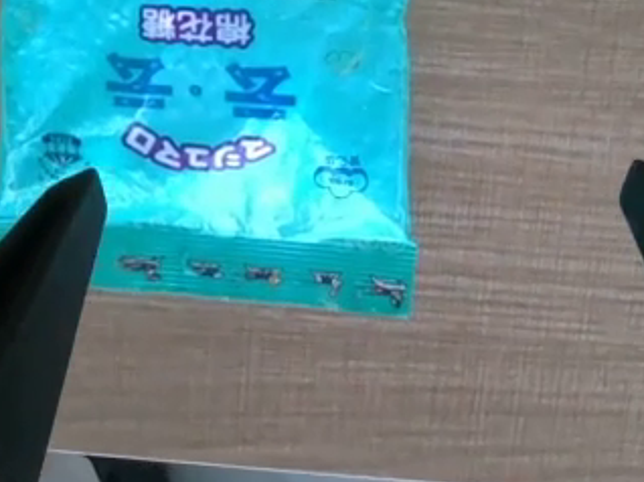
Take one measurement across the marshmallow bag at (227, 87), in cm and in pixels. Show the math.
Physical span ≈ 12.4 cm
Edge pixels: (1, 87), (408, 87)
Span in the image = 408 - 1 = 407 px
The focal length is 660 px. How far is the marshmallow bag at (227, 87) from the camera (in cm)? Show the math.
Distance = focal length * physical span / span in the image = 660 * 12.4 / 407 = 20.1 cm
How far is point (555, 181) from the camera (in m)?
0.229
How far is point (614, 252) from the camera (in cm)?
23.0
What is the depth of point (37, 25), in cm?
19.5
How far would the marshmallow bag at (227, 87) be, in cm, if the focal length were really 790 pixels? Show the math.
Distance = focal length * physical span / span in the image = 790 * 12.4 / 407 = 24.1 cm
